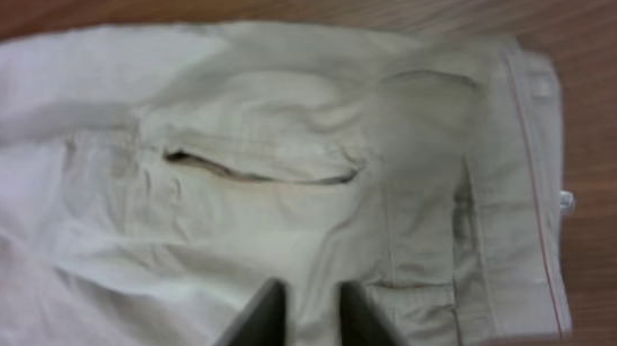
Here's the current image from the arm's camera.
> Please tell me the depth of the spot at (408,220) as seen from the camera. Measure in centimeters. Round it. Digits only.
23
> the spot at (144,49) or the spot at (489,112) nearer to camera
spot at (489,112)
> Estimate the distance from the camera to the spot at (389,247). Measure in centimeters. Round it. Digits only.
24
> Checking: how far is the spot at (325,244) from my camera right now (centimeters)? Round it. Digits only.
25
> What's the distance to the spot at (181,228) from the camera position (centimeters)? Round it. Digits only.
27
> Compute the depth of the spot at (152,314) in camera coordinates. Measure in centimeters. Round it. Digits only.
29
